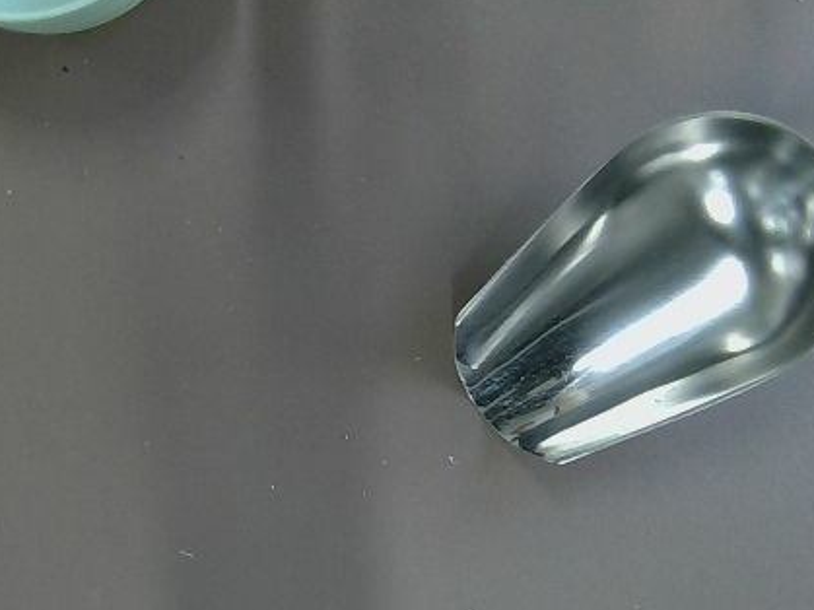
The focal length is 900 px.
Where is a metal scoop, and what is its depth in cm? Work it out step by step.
Position in the image: (661, 288)
Edge pixels: (664, 126), (776, 376)
Size in the image = sqrt((776 - 664)^2 + (376 - 126)^2) = 274 px
Physical size ≈ 10.0 cm
Distance = focal length * physical size / size in the image = 900 * 10.0 / 274 = 32.8 cm
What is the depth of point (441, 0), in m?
0.368
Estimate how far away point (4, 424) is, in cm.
39.1
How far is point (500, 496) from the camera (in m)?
0.363
